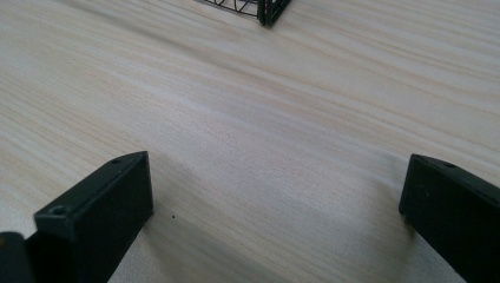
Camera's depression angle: 63 deg
